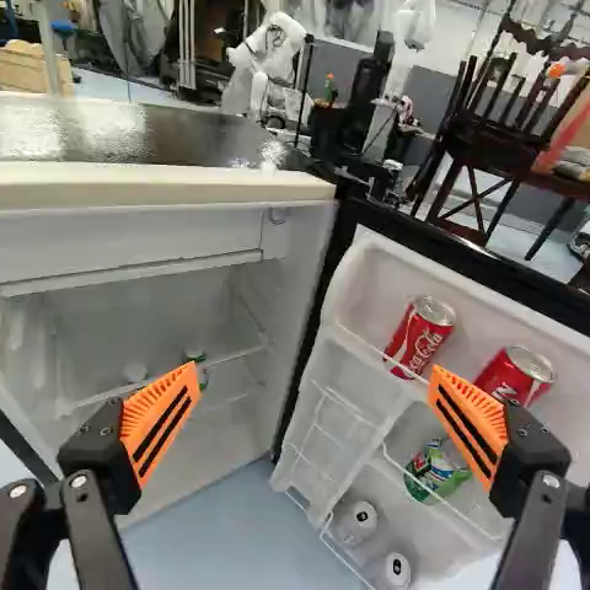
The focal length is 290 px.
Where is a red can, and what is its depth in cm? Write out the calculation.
Position in the image: (425, 325)
Opposite edges: (400, 364), (440, 302)
Apparent size = sqrt((440 - 400)^2 + (364 - 302)^2) = 74 px
Real size: about 9.2 cm
Distance = focal length * real size / apparent size = 290 * 9.2 / 74 = 36.1 cm
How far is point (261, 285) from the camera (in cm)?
65.9
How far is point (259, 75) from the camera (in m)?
2.050
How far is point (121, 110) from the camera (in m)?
0.443
